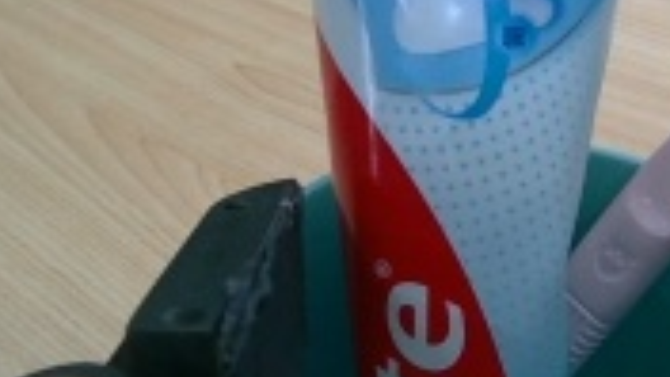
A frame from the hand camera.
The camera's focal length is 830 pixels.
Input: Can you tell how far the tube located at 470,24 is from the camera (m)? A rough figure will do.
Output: 0.10m.
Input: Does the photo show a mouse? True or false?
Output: False.
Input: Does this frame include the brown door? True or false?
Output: False.
